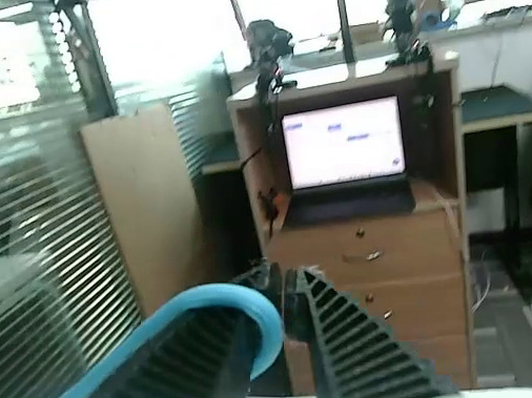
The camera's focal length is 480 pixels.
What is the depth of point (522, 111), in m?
1.410
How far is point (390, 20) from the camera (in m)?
1.025
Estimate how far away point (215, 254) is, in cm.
158.0
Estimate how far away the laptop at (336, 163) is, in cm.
131.8
